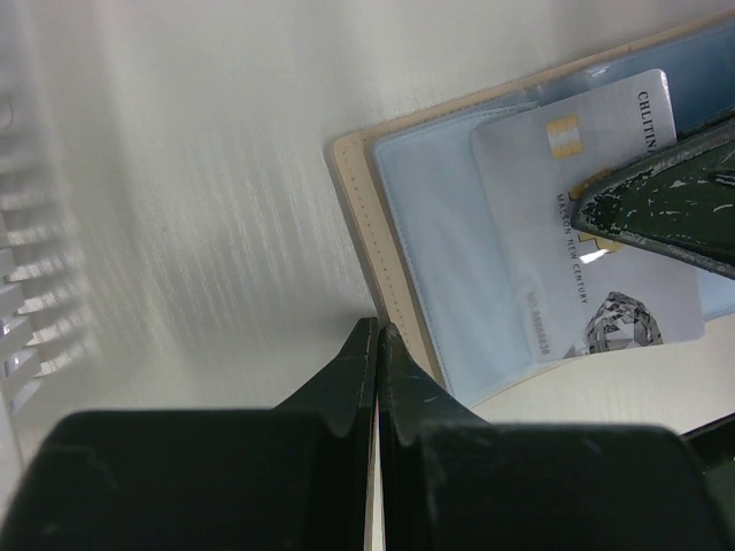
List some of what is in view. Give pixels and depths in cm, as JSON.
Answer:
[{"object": "tabletop", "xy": [207, 173], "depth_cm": 13.1}]

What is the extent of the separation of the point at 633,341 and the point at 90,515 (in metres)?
0.166

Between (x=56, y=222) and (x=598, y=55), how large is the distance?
17.8cm

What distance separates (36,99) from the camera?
0.385 ft

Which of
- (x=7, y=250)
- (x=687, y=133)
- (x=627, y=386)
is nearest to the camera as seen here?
(x=7, y=250)

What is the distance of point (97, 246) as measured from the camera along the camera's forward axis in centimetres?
12.7

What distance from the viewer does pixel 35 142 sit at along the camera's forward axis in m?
0.119

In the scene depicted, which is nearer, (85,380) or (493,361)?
(85,380)

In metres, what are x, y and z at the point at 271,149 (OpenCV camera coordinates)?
(-0.030, -0.038, 0.134)

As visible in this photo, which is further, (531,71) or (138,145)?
(531,71)

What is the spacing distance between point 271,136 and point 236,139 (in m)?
0.010

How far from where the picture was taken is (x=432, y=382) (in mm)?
94

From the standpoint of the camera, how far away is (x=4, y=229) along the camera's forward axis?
0.120 meters

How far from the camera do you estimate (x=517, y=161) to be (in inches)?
5.64

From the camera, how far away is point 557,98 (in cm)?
14.7

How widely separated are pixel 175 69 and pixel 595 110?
0.412 ft

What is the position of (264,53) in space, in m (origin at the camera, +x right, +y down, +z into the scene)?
(-0.031, -0.064, 0.128)

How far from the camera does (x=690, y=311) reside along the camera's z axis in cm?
14.8
